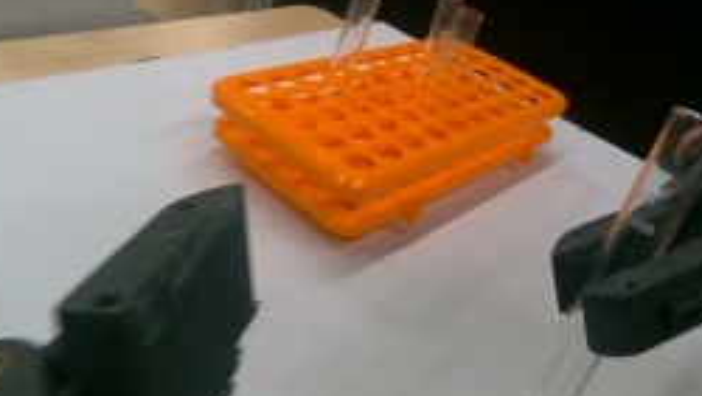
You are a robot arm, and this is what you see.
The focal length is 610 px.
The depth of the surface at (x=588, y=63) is 110.4cm.
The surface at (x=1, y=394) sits 6.7cm from the camera.
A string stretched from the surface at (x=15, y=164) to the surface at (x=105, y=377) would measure 31.5cm.
